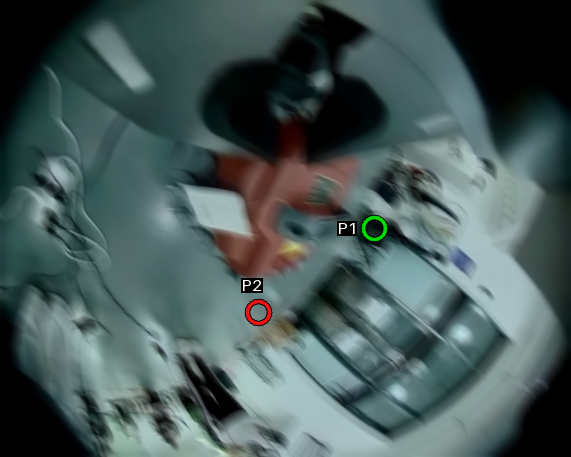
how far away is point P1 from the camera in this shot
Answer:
209 cm
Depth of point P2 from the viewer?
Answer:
150 cm
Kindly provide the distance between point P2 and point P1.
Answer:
221 cm
